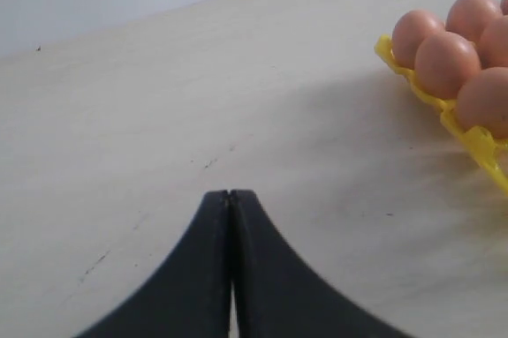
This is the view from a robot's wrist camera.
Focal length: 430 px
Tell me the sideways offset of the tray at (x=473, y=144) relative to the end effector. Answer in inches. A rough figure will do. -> 6 to the right
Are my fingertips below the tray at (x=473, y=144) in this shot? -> yes
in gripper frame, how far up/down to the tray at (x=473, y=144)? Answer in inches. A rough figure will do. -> 2 down
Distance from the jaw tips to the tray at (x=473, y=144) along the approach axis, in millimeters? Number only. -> 147
